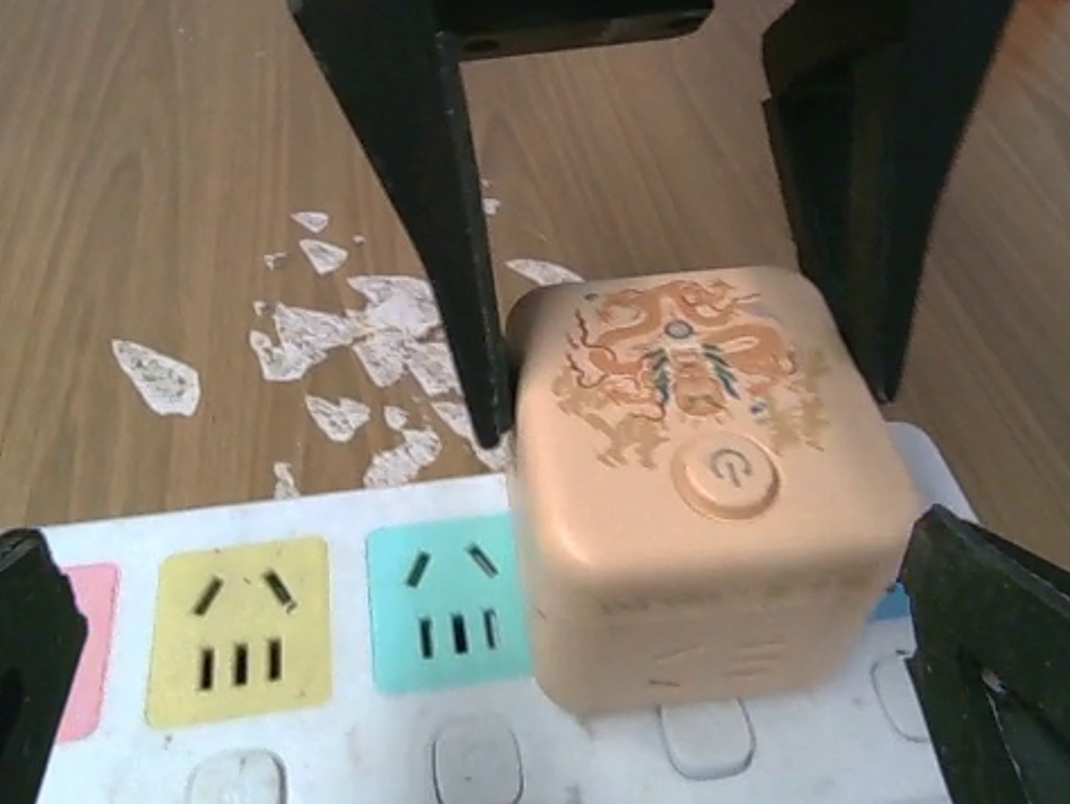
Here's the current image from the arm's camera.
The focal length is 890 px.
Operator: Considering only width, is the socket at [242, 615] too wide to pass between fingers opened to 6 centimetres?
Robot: No
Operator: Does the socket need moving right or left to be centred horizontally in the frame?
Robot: right
